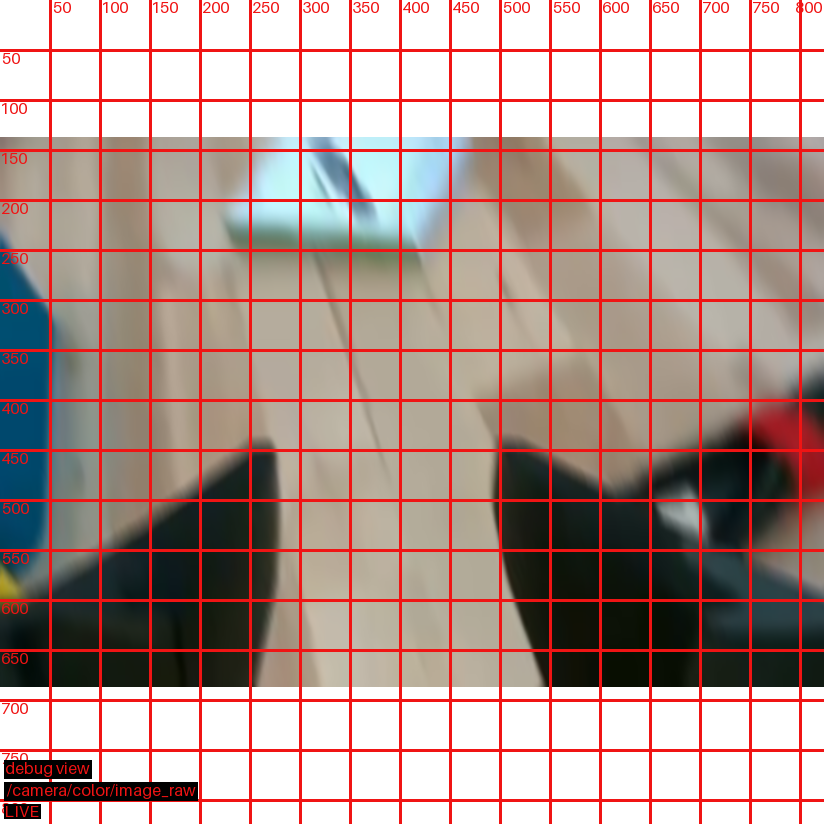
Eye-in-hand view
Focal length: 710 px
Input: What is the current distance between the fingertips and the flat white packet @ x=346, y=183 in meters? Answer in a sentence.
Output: The distance separating the flat white packet @ x=346, y=183 from the fingertips is 0.289m.
